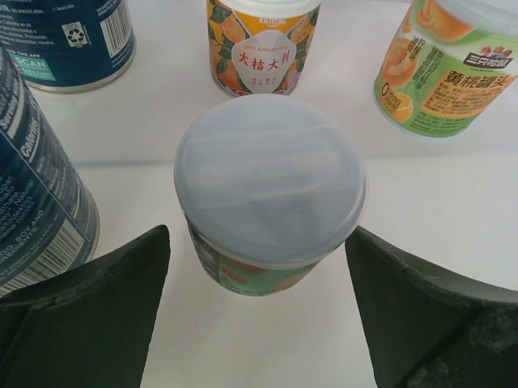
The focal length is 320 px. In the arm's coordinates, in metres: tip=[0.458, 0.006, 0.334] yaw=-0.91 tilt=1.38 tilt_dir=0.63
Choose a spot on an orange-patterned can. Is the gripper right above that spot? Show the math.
Orange-patterned can: pixel (260, 38)
Spot straight below the gripper: (256, 233)
Gap right in the picture ~ -0.002 m
Gap up in the picture ~ 0.102 m
Picture right, in the arm's axes = (cos(yaw), sin(yaw)) = (cos(-0.91), sin(-0.91)) = (0.614, -0.790)
Picture up, in the arm's axes = (-sin(yaw), cos(yaw)) = (0.790, 0.614)
Move = gap right * picture right + gap up * picture up = -0.002 * (0.614, -0.790) + 0.102 * (0.790, 0.614) = (0.079, 0.064) m
Goal = tip + move = (0.458, 0.006) + (0.079, 0.064) = (0.537, 0.070) m
Distance to move = sqrt(0.079**2 + 0.064**2) = 0.102 m
Lined up (within 0.02 m)? 0.102 >= 0.02, so no
